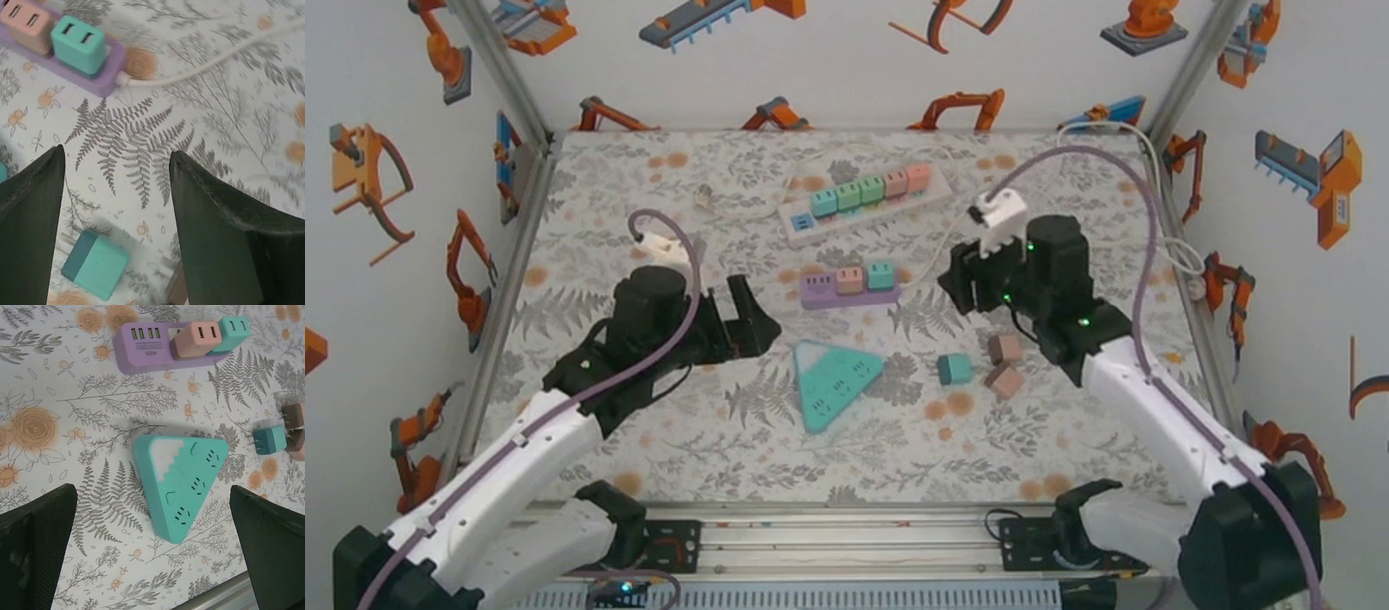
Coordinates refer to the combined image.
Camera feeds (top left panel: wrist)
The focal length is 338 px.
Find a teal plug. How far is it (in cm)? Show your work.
Location: (78, 41)
Edges: (51, 31), (105, 58)
Size in the image = sqrt((105 - 51)^2 + (58 - 31)^2) = 60 px
True size ≈ 5.0 cm
Distance from the camera = focal length * true size / size in the image = 338 * 5.0 / 60 = 28.2 cm
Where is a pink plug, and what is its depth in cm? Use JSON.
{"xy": [23, 20], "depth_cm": 27.8}
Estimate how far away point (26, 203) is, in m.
0.09
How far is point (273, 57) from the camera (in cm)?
33.9
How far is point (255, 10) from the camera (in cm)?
35.3
